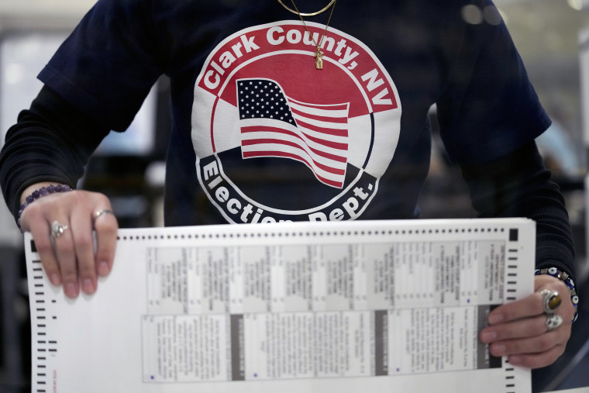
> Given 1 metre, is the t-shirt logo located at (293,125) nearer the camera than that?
yep
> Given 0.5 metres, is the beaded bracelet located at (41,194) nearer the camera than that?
nope
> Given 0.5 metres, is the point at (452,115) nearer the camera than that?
nope
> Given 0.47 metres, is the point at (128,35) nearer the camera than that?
nope
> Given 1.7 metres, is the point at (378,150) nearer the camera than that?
yep
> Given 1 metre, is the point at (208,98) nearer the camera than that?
yep
